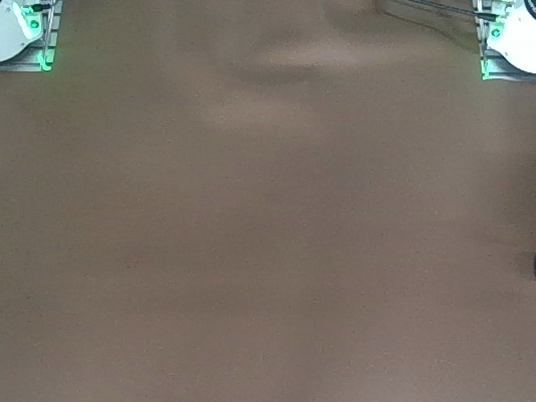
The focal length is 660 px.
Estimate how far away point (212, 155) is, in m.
1.189
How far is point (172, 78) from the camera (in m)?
1.241
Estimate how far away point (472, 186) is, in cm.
116.8
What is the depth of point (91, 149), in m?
1.192
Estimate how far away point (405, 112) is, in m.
1.218
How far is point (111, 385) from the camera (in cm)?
105.6
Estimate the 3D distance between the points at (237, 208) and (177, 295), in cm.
19.1
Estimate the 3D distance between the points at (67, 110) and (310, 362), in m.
0.651
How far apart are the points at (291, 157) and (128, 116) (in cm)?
31.2
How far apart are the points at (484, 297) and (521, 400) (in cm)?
17.7
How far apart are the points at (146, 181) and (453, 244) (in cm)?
55.2
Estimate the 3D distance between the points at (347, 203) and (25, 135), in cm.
60.0
